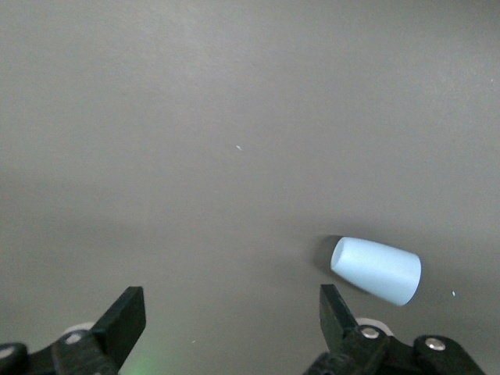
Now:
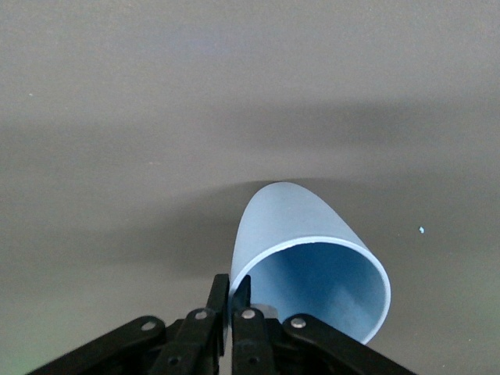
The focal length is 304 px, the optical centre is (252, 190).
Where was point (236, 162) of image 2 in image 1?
[364, 236]
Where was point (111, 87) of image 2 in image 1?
[320, 193]
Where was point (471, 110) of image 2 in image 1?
[485, 235]
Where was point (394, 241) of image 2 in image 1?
[439, 299]
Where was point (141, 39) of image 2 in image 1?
[339, 177]
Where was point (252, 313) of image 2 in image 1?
on the gripper
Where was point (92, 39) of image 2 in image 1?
[320, 174]
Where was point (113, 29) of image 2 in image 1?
[330, 172]
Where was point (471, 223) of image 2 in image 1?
[487, 298]
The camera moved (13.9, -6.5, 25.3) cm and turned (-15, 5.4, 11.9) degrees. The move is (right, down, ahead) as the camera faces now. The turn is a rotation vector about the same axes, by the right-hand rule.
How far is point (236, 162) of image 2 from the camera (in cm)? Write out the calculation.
In image 1: (364, 236)
Lens distortion: small
With the camera's turn undone = (364, 236) rotated by (15, -5.4, -11.9) degrees = (332, 136)
Shift in x = 332 - 236 = 96 px
Pixels from centre = 332 - 252 = 80 px
Depth = (focal length · move right - pixels from centre · move ahead) / shift = (304 · 13.9 - 80 · 25.3) / 96 = (4225.6 - 2024) / 96 = 2201.6 / 96 = 22.9 cm
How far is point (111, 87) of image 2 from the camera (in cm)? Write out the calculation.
In image 1: (320, 193)
Lens distortion: small
With the camera's turn undone = (320, 193) rotated by (15, -5.4, -11.9) degrees = (283, 101)
Shift in x = 283 - 111 = 172 px
Pixels from centre = 283 - 252 = 31 px
Depth = (focal length · move right - pixels from centre · move ahead) / shift = (304 · 13.9 - 31 · 25.3) / 172 = (4225.6 - 784.3) / 172 = 3441.3 / 172 = 20.0 cm
